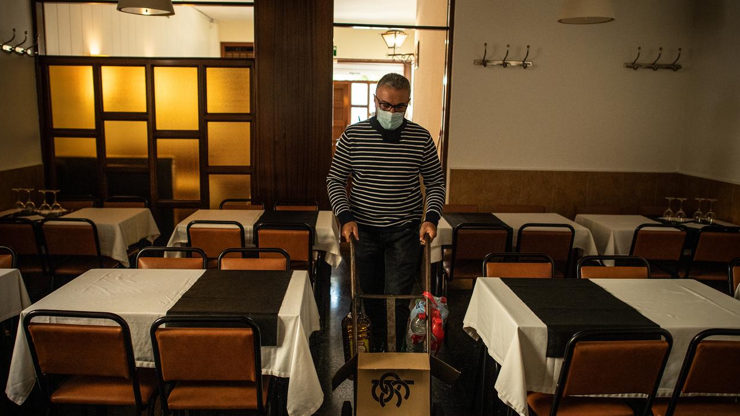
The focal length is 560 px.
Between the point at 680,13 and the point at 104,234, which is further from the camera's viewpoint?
the point at 680,13

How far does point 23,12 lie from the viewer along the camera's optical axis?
5.36m

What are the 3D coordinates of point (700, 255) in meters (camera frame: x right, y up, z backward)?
(2.39, -0.34, -4.02)

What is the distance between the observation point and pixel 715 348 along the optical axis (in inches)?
78.3

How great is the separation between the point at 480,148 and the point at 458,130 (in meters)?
0.30

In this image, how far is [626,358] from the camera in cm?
196

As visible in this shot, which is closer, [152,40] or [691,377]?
[691,377]

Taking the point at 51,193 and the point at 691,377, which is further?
the point at 51,193

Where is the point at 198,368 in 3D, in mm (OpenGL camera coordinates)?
(-626, -585, -2029)

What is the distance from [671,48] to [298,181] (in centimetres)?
414

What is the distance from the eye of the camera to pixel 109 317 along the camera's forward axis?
2.04 metres

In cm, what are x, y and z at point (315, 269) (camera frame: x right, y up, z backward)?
(-42, -47, -427)

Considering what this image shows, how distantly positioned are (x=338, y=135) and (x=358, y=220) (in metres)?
7.82

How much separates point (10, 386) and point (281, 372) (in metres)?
1.07

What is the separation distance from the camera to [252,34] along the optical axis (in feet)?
19.1

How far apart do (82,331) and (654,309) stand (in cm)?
230

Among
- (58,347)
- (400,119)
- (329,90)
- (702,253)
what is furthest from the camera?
(329,90)

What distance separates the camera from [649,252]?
13.3 ft

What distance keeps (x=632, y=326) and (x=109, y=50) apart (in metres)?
5.54

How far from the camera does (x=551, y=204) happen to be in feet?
19.6

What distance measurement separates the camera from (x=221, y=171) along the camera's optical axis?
5.97m

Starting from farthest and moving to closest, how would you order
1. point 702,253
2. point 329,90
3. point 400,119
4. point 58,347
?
point 329,90
point 702,253
point 400,119
point 58,347

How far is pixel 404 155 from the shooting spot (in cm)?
281
